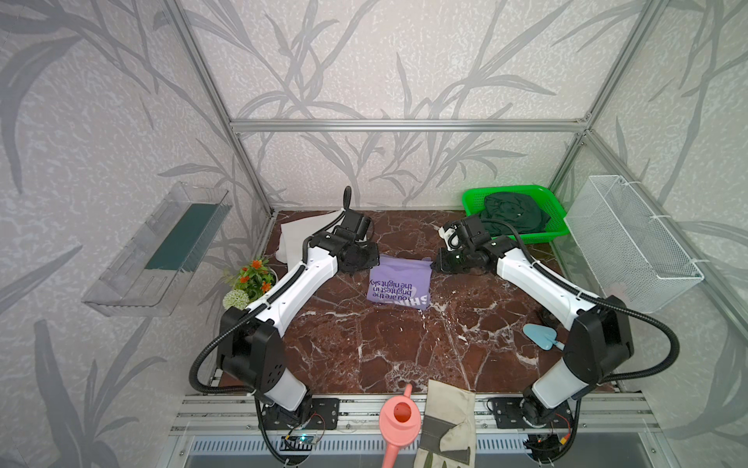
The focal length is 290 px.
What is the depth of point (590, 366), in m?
0.453
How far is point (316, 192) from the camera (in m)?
1.228
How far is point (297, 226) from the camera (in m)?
1.156
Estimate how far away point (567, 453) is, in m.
0.697
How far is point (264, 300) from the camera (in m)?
0.456
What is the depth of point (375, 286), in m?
0.892
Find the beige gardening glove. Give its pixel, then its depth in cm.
(448, 439), 70.4 cm
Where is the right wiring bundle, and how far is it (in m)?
(544, 448), 0.740 m
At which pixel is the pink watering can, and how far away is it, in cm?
(400, 419), 64.2 cm
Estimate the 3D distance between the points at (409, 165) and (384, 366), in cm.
72.2
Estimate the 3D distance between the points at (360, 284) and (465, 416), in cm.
49.9
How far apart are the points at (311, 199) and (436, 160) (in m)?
0.556
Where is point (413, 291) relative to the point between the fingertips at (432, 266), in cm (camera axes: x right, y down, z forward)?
-5.5, 8.0, 3.3
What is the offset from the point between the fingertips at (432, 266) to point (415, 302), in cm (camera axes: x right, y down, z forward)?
-4.6, 11.7, 4.4
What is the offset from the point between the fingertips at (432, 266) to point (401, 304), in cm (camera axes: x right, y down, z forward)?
-9.1, 12.5, 5.4
